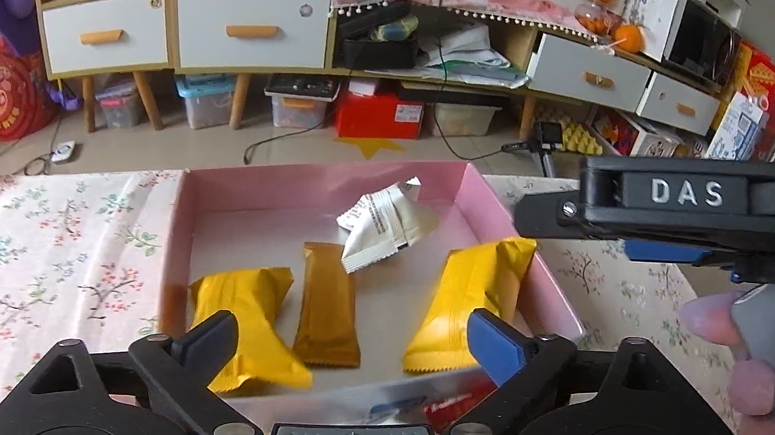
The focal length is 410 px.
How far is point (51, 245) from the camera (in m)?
0.280
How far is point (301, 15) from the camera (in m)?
0.854
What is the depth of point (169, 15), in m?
0.795
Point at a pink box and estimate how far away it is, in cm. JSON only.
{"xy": [457, 182], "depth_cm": 37.0}
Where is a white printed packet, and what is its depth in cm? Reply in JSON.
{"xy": [386, 225], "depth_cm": 28.2}
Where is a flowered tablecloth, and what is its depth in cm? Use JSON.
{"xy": [40, 261], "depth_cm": 26.6}
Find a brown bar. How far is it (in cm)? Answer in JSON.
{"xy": [328, 304], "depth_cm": 26.0}
